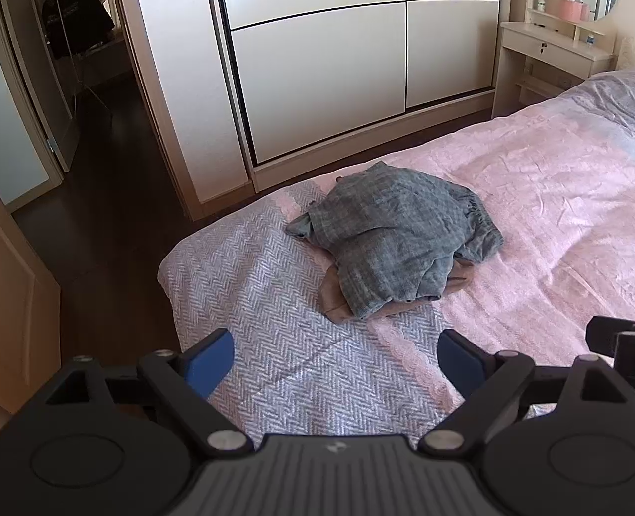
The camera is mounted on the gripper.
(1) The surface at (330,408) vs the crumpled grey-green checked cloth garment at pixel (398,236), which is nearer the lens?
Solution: the surface at (330,408)
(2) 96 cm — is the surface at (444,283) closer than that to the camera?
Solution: Yep
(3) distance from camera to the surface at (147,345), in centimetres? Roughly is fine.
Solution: Approximately 123 cm.
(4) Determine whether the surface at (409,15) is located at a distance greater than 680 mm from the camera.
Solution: Yep
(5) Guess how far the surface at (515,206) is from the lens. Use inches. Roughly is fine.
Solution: 26 in from the camera.
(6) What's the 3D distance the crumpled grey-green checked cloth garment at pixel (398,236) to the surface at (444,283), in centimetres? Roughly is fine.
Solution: It comes to 10 cm.
